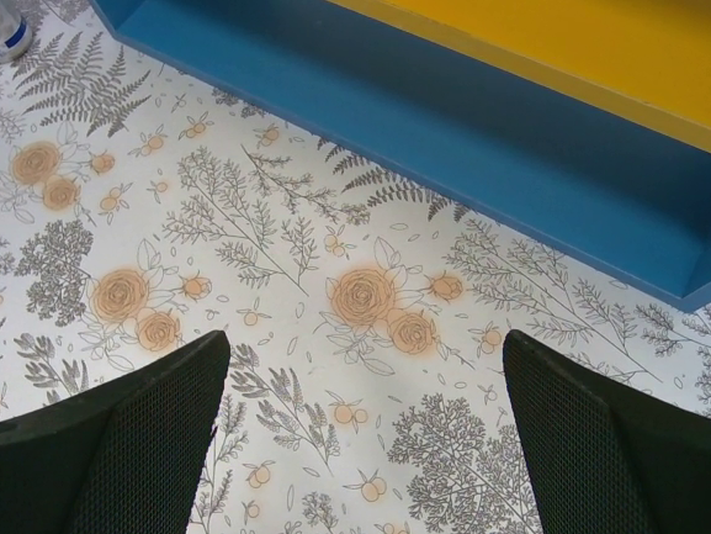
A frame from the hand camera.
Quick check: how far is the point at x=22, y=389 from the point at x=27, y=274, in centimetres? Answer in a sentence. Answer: The distance of the point at x=22, y=389 from the point at x=27, y=274 is about 8.5 cm.
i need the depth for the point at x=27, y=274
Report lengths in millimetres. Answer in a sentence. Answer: From where the picture was taken, the point at x=27, y=274 is about 357 mm away.
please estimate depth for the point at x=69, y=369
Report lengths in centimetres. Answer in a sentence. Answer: From the viewpoint of this photo, the point at x=69, y=369 is 32.6 cm away.
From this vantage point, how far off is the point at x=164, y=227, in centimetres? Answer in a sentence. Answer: The distance from the camera to the point at x=164, y=227 is 36.1 cm.
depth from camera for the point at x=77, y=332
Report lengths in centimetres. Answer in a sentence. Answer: Measured from the camera, the point at x=77, y=332 is 33.6 cm away.
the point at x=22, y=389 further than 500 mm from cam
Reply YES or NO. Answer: NO
